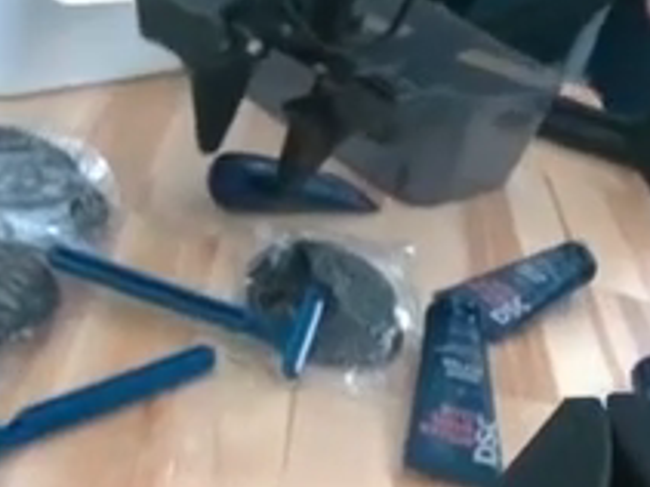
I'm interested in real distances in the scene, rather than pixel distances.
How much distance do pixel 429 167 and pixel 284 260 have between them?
0.155 m

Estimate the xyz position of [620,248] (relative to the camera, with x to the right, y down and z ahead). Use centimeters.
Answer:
(20.8, 0.3, 68.0)

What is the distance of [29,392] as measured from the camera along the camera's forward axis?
0.399 metres

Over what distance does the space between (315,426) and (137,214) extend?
0.163 meters

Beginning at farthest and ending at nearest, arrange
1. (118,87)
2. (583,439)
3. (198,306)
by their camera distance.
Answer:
(118,87)
(198,306)
(583,439)

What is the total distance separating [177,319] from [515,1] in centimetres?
46.8

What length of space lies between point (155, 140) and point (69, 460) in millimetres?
268

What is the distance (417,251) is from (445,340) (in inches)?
4.89

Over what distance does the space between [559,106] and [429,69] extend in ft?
0.467

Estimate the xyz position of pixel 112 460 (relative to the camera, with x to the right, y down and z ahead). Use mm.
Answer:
(-74, 78, 381)

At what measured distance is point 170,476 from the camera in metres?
0.381

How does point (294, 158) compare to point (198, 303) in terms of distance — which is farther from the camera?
point (294, 158)

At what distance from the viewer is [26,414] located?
1.237 ft

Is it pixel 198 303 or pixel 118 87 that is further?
pixel 118 87

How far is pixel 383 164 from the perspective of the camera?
63.8 centimetres

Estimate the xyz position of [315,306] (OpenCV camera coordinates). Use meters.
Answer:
(-0.002, 0.029, 0.471)

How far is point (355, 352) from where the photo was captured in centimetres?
46.8

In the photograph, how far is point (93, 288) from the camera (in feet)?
1.526

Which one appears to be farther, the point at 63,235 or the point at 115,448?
the point at 63,235

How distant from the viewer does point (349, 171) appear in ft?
2.143

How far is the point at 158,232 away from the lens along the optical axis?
520 mm

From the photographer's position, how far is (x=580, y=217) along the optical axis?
2.322 ft

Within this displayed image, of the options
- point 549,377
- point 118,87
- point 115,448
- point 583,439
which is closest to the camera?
point 583,439
